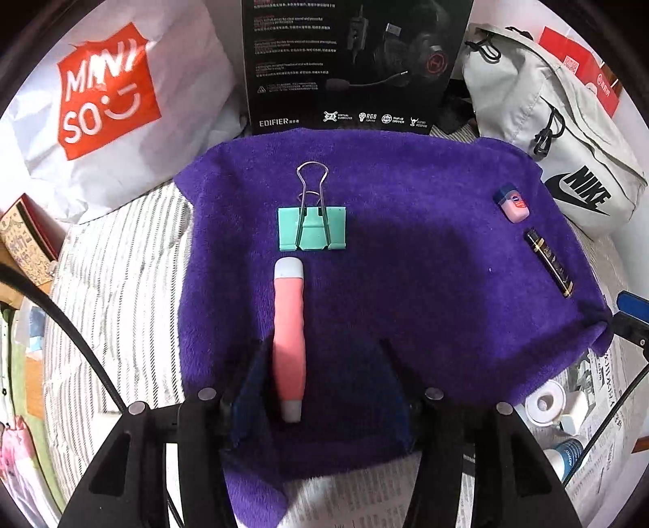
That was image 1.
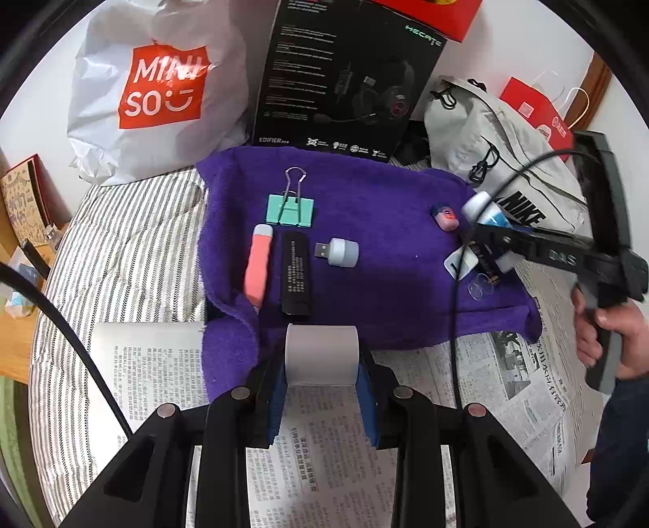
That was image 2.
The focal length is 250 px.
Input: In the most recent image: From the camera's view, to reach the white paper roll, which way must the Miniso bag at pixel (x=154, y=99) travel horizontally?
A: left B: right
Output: B
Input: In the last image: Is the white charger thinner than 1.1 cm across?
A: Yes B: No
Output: B
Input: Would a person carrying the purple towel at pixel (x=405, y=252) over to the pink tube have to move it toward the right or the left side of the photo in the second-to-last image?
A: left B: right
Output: A
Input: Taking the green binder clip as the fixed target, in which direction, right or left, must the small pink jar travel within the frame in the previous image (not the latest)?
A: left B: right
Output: A
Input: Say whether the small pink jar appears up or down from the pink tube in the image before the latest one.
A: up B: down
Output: A
